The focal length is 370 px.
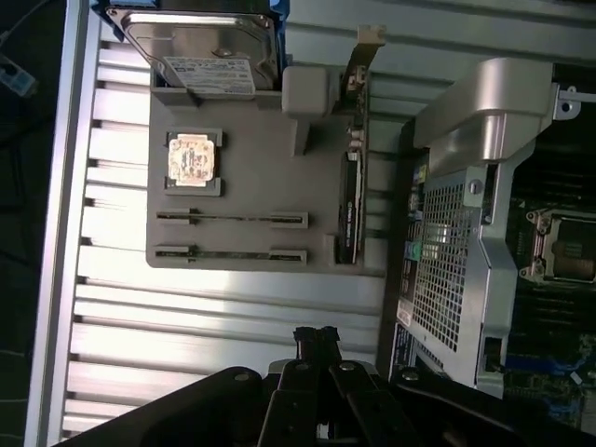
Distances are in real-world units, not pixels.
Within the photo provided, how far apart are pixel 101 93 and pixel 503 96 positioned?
0.358 m

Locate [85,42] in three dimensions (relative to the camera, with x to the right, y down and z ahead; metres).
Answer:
(-0.215, -0.189, 0.368)

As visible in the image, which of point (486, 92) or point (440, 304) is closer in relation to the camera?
point (486, 92)

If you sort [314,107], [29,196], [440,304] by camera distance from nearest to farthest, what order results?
1. [314,107]
2. [440,304]
3. [29,196]

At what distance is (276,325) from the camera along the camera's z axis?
1.218 ft

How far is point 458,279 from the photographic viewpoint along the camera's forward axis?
0.240m

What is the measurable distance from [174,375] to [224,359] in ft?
0.179

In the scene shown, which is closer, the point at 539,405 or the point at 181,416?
the point at 181,416

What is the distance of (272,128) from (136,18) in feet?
0.530

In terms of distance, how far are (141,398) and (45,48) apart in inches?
50.82

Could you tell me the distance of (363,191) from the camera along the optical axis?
11.49 inches

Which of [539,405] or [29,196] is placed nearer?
[539,405]

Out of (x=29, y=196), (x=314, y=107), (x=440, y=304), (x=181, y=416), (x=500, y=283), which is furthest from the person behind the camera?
(x=29, y=196)

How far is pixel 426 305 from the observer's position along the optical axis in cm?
28.9

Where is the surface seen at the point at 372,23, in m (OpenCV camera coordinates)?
(0.077, -0.210, 0.373)

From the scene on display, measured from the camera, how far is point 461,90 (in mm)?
231

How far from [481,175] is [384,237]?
160 millimetres

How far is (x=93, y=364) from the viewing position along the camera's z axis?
1.225 feet

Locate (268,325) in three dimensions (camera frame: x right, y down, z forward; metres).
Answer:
(-0.029, 0.098, 0.371)

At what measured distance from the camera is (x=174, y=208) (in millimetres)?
358

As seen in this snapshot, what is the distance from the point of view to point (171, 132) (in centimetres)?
35.0

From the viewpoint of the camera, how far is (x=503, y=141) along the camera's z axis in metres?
0.208

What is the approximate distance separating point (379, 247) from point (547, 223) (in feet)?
0.534
